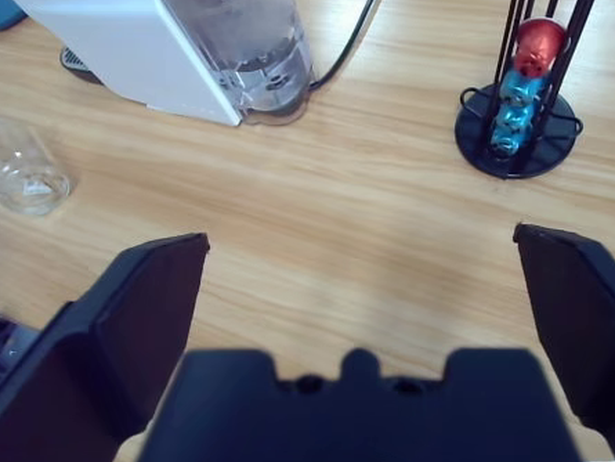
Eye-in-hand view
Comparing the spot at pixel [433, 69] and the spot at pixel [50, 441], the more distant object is the spot at pixel [433, 69].
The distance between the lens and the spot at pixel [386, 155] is 41.2 cm.
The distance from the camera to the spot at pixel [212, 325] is 38.9 cm.
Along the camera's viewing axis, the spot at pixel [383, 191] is 39.7 cm out.
